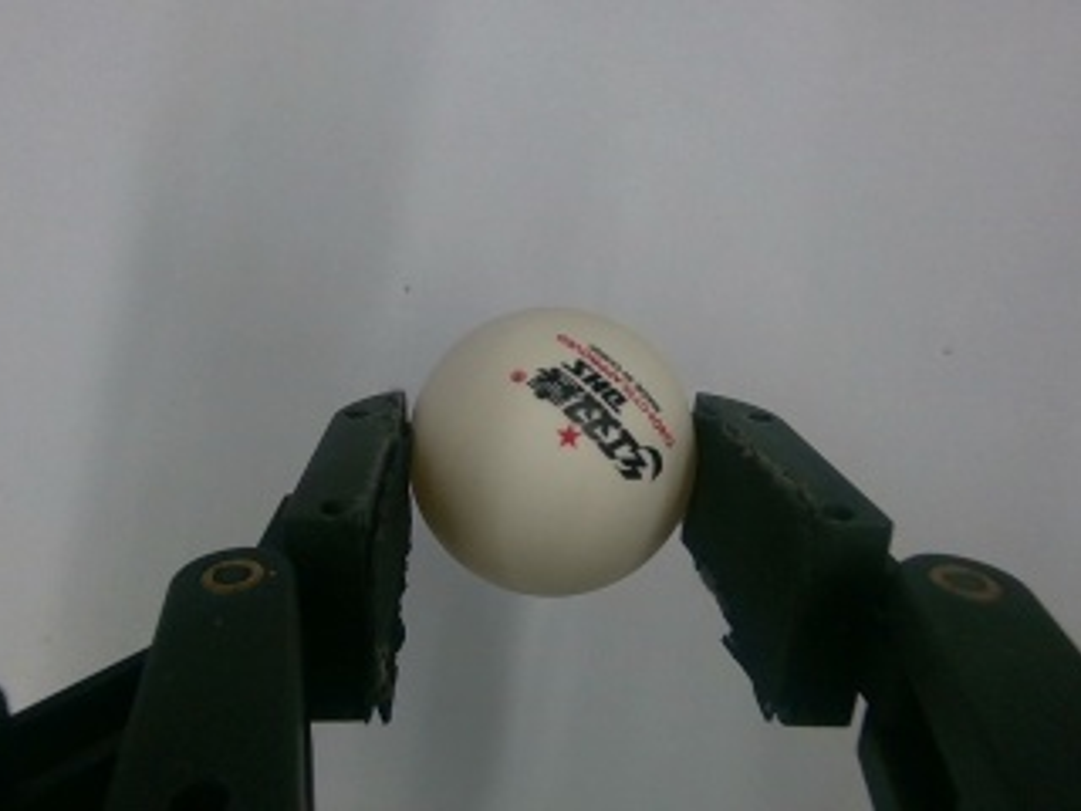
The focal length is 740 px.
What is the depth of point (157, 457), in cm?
19.9
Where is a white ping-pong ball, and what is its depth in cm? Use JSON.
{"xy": [552, 451], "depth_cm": 7.9}
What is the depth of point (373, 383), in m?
0.19
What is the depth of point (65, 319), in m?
0.20
